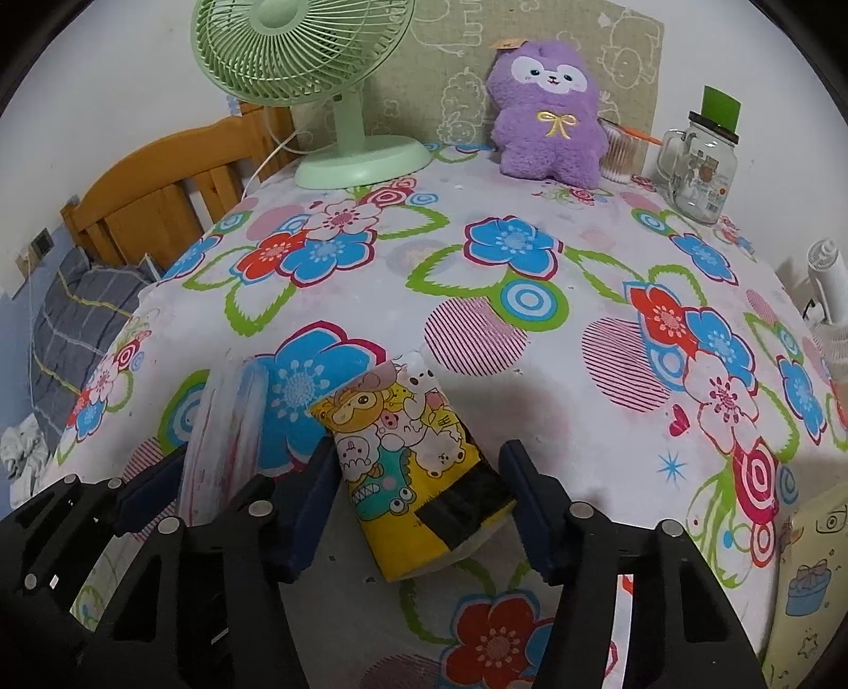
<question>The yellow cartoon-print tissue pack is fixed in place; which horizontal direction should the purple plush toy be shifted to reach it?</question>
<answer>left</answer>
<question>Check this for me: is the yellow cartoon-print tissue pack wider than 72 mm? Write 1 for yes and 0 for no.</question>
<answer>0</answer>
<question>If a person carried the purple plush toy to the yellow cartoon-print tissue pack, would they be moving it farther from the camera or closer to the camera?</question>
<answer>closer</answer>
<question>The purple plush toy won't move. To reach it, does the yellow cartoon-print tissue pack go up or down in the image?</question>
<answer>up</answer>
